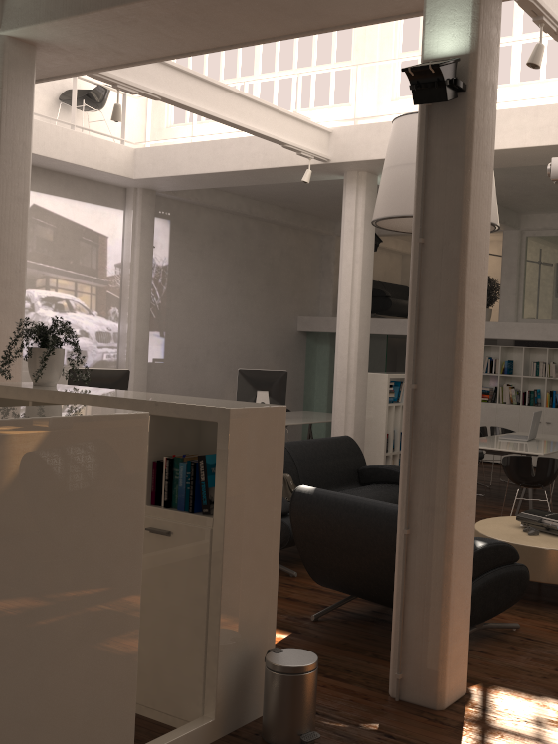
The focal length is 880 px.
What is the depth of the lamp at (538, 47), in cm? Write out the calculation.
Opposite edges: (542, 24), (527, 65)
True size ≈ 35.5 cm
Size in the image = √((542 - 527)² + (65 - 24)²) = 44 px
Depth = focal length · true size / size in the image = 880 · 35.5 / 44 = 710.0 cm
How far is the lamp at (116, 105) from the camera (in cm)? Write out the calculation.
Opposite edges: (120, 91), (114, 122)
True size ≈ 34.3 cm
Size in the image = √((120 - 114)² + (122 - 91)²) = 32 px
Depth = focal length · true size / size in the image = 880 · 34.3 / 32 = 943.2 cm
